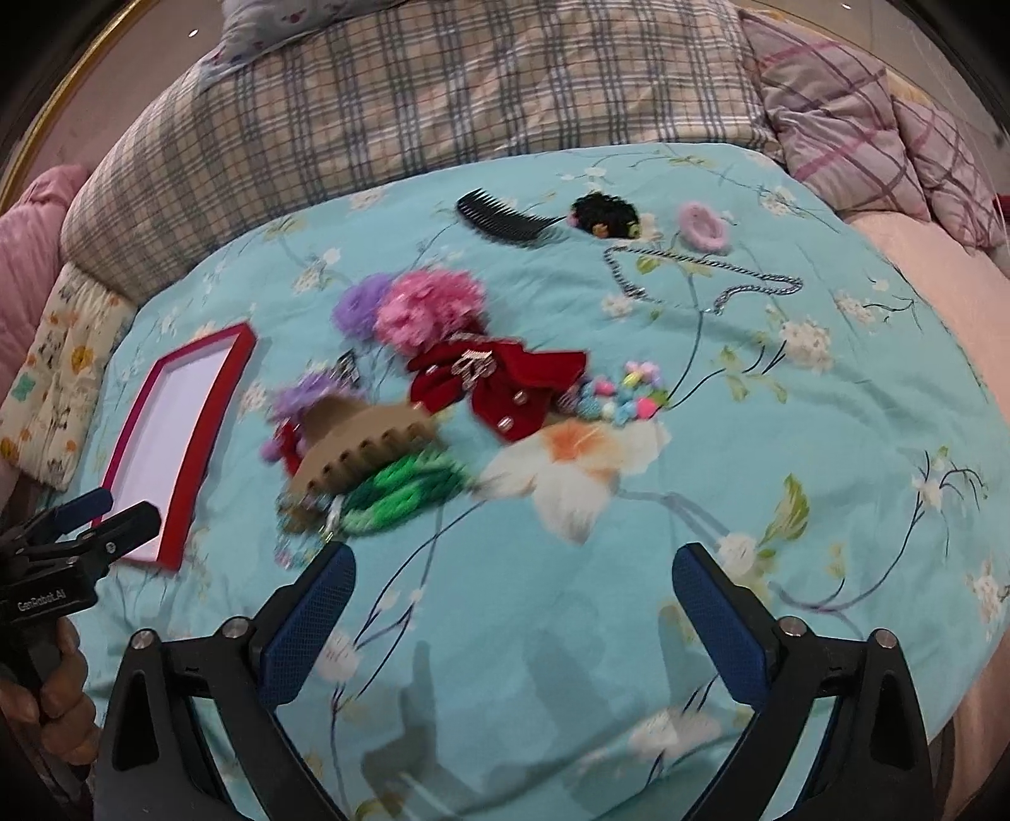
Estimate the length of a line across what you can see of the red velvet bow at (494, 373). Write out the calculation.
Real span ≈ 5.1 cm
Endpoints: (486, 423), (501, 339)
Span in the image = sqrt((501 - 486)^2 + (423 - 339)^2) = 85 px
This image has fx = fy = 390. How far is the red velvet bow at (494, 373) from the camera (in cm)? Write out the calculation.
Depth = focal length * real span / span in the image = 390 * 5.1 / 85 = 23.4 cm
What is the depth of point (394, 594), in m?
0.17
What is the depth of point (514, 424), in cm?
22.0
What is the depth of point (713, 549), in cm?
14.5
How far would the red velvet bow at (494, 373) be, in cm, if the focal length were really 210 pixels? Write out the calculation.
Depth = focal length * real span / span in the image = 210 * 5.1 / 85 = 12.6 cm
